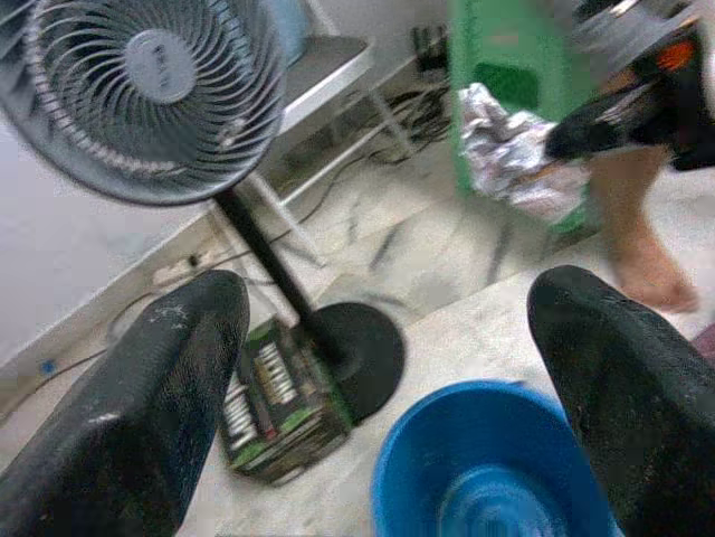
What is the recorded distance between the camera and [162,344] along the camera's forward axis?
6.6 centimetres

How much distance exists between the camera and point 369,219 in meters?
1.231

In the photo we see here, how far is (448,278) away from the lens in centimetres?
103.2

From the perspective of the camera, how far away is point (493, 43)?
890 millimetres

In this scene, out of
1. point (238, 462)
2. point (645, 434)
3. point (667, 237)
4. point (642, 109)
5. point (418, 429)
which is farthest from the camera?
point (667, 237)

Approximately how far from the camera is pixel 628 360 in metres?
0.067

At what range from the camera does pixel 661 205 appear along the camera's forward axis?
3.256 feet

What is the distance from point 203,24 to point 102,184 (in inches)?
7.09

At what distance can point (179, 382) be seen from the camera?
0.217ft

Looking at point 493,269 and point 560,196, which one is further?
point 493,269

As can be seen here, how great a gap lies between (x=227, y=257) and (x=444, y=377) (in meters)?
0.725

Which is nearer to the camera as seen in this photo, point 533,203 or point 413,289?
point 533,203

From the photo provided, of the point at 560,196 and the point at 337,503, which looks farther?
the point at 337,503

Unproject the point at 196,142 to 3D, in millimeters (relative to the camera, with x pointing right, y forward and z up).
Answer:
(-169, 461, 129)

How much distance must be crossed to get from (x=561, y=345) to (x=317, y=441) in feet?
2.555

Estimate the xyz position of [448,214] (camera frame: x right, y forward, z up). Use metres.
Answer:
(0.222, 1.157, 0.140)

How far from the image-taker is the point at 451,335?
3.070ft

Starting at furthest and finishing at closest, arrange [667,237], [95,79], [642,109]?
[667,237] → [95,79] → [642,109]

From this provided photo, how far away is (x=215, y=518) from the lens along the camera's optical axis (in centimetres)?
84.1

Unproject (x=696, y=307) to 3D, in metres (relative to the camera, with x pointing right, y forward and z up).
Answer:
(0.624, 0.838, -0.071)

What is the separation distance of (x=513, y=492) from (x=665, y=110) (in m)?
0.643

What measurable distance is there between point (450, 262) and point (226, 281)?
0.996m
